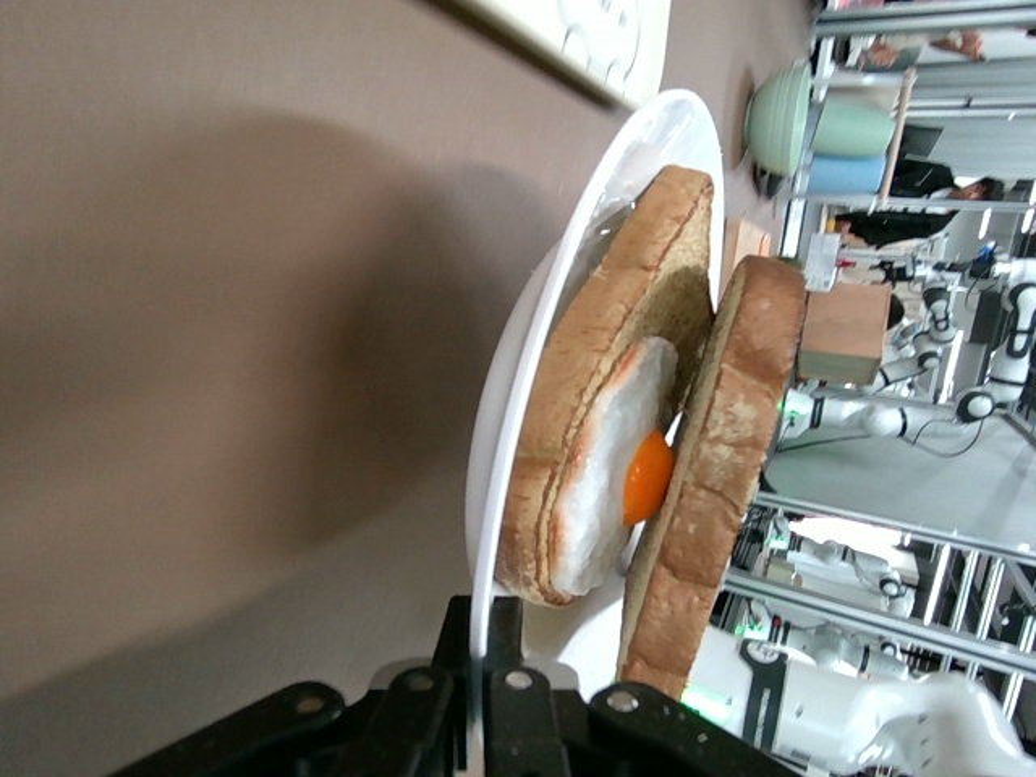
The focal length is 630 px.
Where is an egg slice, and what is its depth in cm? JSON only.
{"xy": [617, 478], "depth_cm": 19.9}
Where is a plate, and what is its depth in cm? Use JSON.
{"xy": [670, 130], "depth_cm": 19.3}
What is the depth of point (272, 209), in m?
0.154
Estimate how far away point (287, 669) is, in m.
0.185
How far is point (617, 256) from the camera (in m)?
0.193
